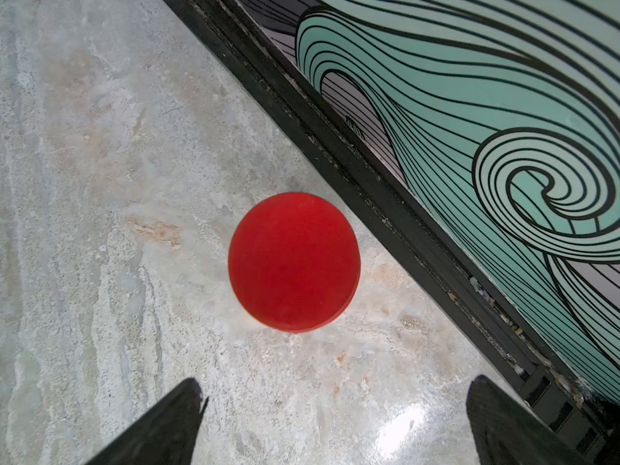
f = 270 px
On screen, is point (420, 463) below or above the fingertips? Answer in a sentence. In the image, point (420, 463) is below the fingertips.
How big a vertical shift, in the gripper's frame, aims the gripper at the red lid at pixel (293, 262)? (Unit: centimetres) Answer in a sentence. To line the gripper up with the red lid at pixel (293, 262) in its own frame, it must move 1.5 cm up.
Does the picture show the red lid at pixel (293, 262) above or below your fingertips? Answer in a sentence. In the picture, the red lid at pixel (293, 262) is above the fingertips.
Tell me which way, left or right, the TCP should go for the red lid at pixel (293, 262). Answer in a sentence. Relative to the end effector, the red lid at pixel (293, 262) falls on the left.
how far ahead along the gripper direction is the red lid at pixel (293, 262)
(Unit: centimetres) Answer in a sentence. Along the gripper's pointing direction, the red lid at pixel (293, 262) lies ahead of the fingertips by 5.6 cm.
